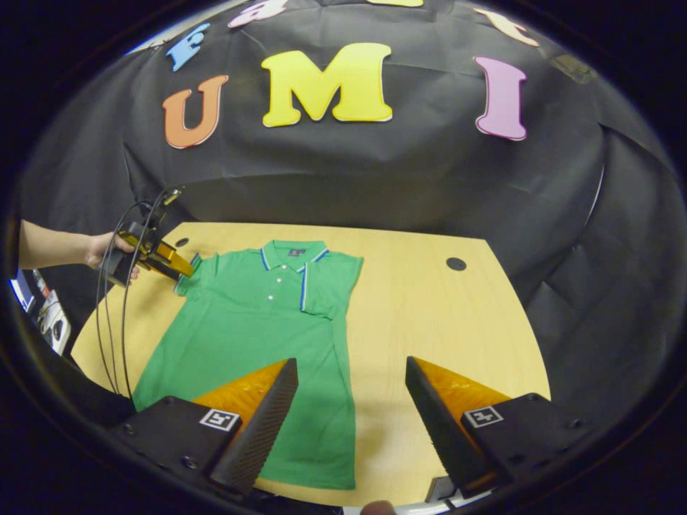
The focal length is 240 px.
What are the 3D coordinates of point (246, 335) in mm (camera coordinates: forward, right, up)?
(359, -172, -156)

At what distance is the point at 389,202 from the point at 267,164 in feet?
1.216

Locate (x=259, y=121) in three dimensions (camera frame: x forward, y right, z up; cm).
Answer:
(50.1, -23.3, 42.7)

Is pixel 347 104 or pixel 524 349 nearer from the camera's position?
pixel 524 349

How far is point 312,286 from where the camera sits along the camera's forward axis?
18.61 inches

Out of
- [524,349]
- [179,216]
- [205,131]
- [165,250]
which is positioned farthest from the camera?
[179,216]

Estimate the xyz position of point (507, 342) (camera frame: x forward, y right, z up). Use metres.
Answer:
(0.319, 0.305, -0.178)

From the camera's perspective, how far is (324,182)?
603mm

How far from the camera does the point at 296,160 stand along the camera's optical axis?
1.863 ft

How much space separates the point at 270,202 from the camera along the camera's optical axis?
2.197 ft

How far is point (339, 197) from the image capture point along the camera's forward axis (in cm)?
62.8

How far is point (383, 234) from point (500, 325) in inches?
16.83

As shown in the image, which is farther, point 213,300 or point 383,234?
point 383,234

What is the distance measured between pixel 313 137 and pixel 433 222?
431 millimetres

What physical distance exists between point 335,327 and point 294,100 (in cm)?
61.7

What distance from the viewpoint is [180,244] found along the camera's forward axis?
64.2cm

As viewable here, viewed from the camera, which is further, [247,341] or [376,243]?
[376,243]

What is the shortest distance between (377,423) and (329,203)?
60.6 centimetres

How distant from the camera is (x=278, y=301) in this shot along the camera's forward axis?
435mm

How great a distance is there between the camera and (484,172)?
491mm

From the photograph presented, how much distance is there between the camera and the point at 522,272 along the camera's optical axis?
66.5 cm

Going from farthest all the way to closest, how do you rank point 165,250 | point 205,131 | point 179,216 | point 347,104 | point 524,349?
point 179,216
point 205,131
point 347,104
point 165,250
point 524,349

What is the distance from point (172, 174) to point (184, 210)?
174 millimetres
